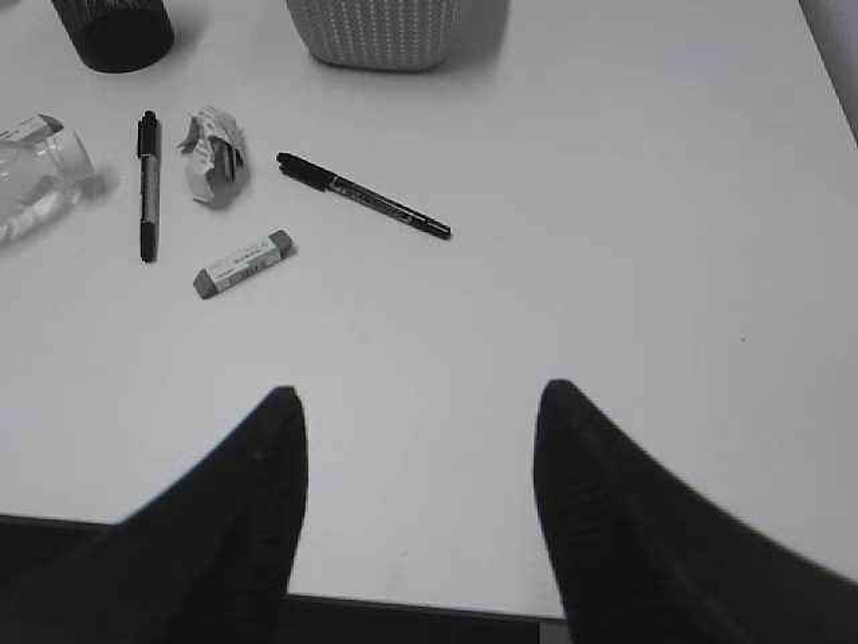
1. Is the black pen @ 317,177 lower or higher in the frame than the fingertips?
higher
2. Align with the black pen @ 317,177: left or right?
left
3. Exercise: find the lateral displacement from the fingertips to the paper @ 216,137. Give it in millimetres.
left by 130 millimetres
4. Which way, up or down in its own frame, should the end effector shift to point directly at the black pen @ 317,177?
down
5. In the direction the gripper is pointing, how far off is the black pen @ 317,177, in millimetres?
350 millimetres
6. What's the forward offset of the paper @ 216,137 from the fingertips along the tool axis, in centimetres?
33.9 centimetres
